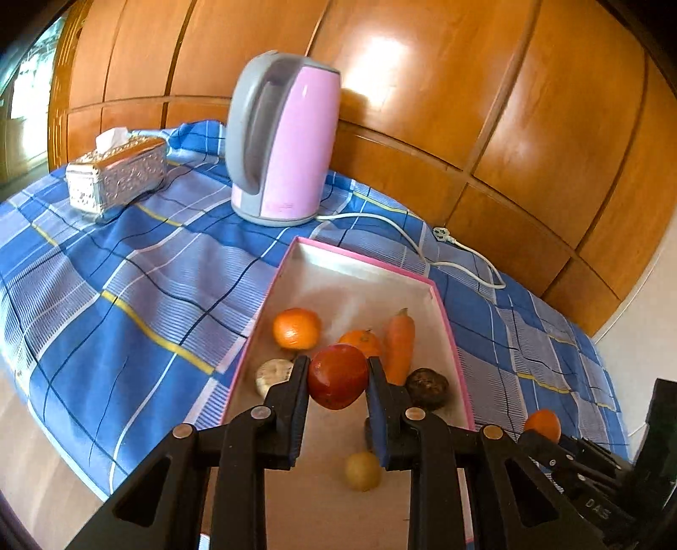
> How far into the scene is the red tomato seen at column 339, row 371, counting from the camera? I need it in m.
0.102
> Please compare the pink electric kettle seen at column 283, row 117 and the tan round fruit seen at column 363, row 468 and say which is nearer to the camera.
tan round fruit
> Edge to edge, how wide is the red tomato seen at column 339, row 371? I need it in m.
0.026
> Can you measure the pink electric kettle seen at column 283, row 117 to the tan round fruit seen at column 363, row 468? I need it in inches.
13.7
